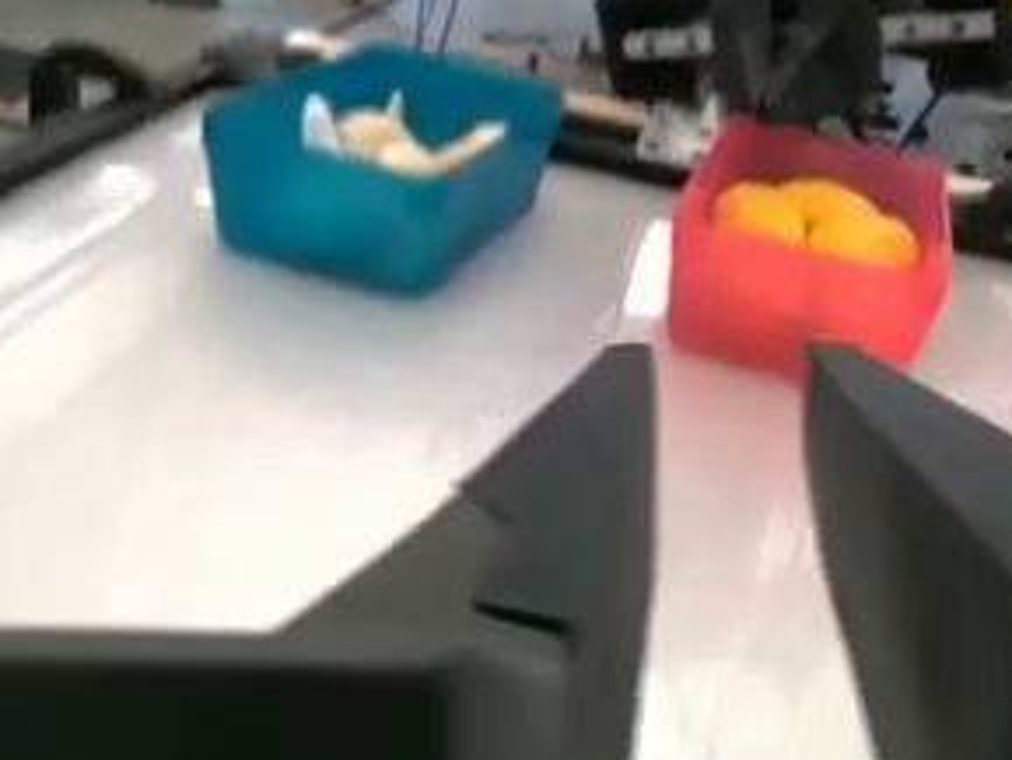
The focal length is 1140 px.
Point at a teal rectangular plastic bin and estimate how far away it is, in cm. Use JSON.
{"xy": [372, 225], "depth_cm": 50.7}
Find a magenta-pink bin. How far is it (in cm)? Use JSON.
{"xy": [803, 299], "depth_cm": 49.7}
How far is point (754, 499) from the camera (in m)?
0.427
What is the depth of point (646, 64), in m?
0.550
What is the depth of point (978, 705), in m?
0.067
